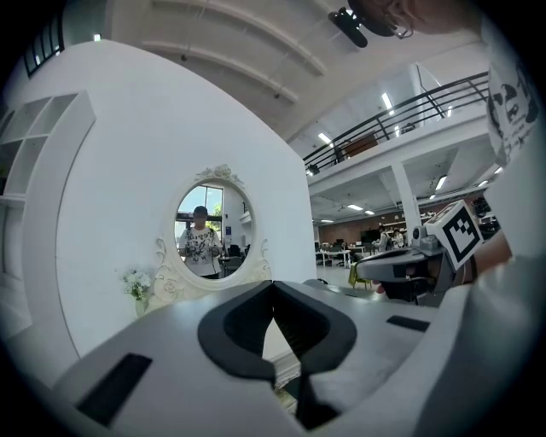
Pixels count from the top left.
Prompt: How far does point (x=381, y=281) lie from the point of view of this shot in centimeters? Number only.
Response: 14.4

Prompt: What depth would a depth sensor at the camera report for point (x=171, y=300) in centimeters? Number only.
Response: 46.9

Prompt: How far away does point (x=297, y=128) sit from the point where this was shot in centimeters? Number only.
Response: 411.6

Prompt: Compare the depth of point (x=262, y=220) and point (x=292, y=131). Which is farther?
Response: point (x=292, y=131)

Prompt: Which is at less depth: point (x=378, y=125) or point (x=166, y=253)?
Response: point (x=166, y=253)

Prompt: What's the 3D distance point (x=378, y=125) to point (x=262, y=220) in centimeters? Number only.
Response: 348.9

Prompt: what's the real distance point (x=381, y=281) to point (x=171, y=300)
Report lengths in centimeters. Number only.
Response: 78.3

